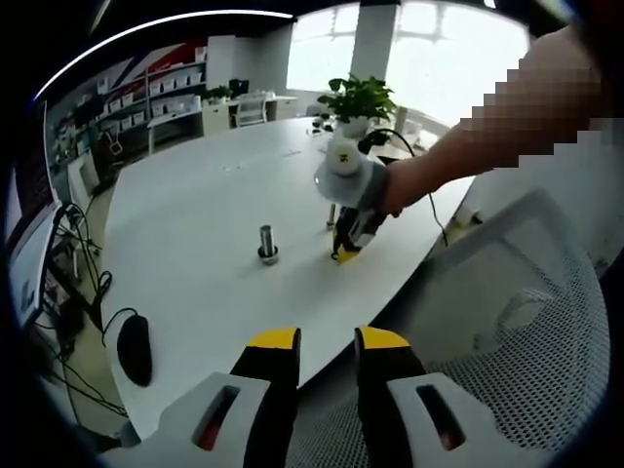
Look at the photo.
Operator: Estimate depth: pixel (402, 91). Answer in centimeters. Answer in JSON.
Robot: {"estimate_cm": 203.6}
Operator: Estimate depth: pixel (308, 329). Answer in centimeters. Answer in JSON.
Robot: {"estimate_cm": 26.7}
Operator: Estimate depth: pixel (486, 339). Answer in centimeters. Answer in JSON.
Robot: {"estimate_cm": 15.2}
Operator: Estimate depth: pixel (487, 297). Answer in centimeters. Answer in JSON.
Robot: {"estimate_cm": 19.6}
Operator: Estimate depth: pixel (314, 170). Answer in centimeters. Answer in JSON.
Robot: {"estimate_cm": 64.0}
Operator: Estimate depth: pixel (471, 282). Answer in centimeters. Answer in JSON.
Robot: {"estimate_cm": 24.3}
